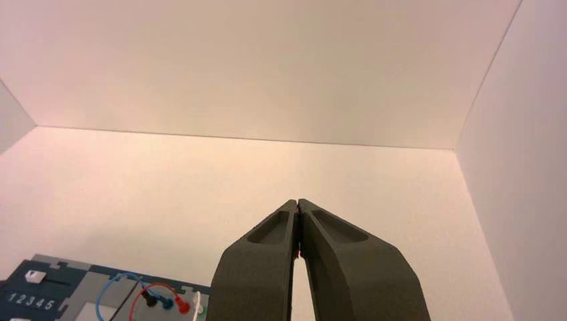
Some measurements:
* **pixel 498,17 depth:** 17.9 inches
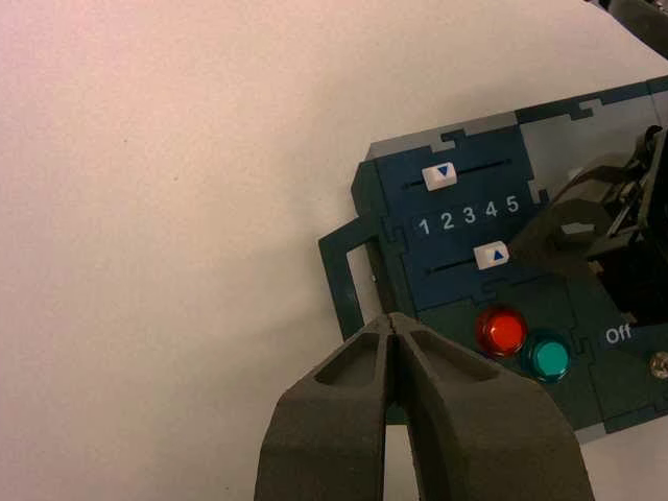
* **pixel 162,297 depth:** 14.1 inches
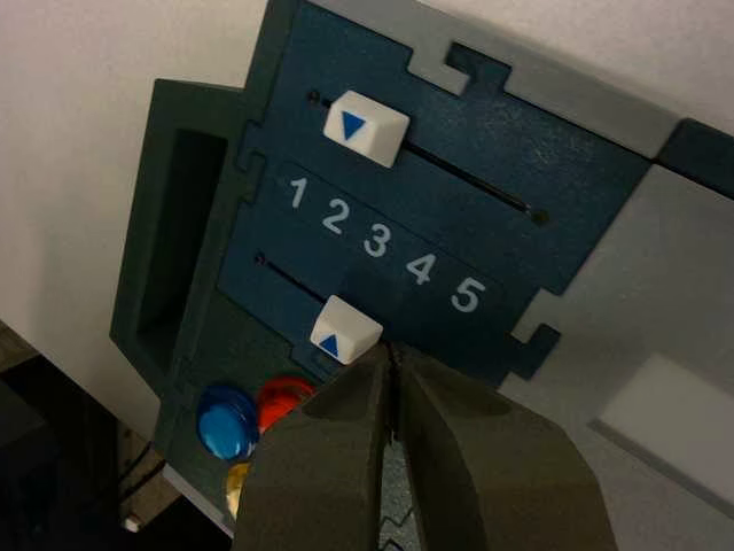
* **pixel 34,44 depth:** 12.5 inches
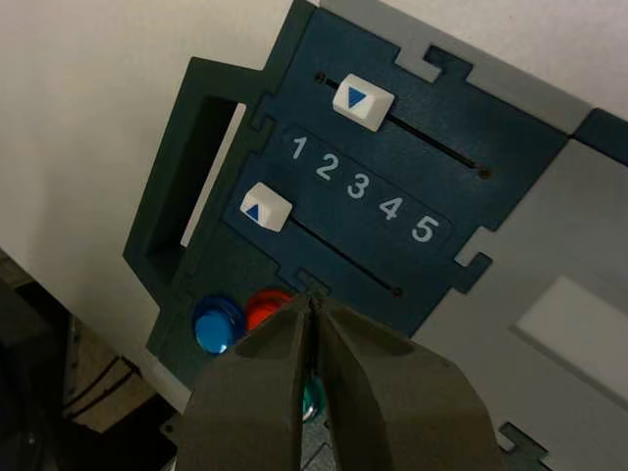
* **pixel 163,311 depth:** 8.8 inches
